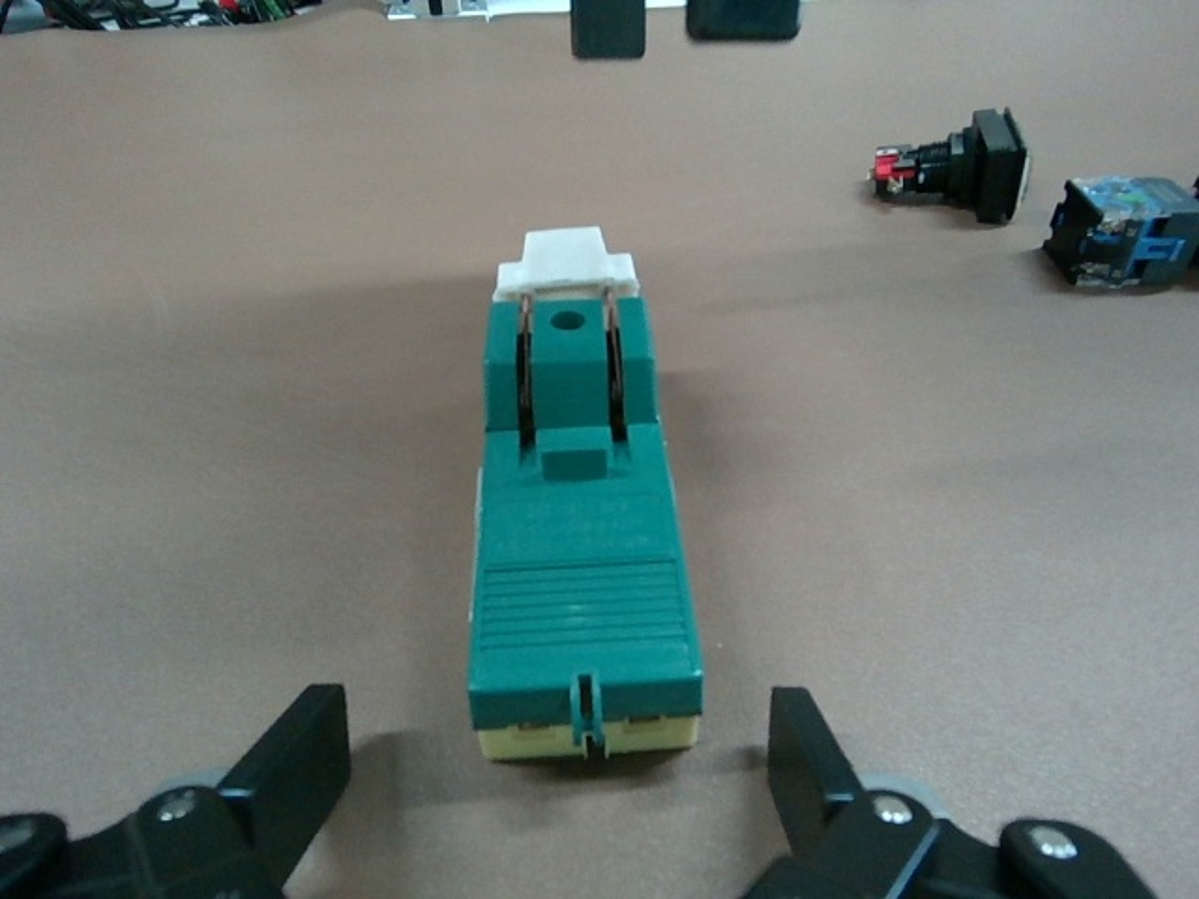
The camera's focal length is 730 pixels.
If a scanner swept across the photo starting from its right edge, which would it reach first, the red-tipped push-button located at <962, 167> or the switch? the red-tipped push-button
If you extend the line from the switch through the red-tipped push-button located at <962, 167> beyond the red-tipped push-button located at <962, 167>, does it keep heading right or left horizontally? right
